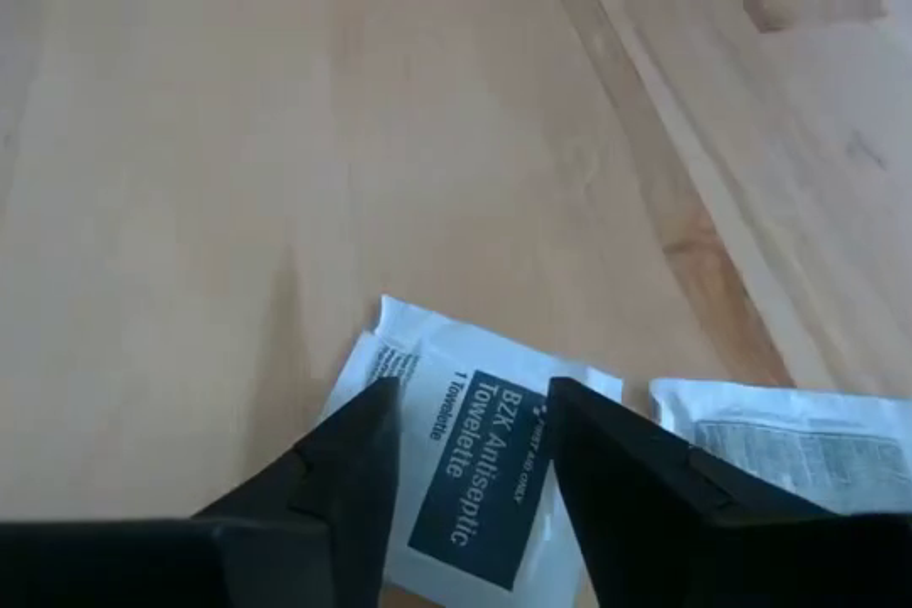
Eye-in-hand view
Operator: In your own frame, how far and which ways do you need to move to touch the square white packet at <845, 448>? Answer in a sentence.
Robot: 2.6 inches to the right, 0.2 inches down and 0.4 inches back to get there.
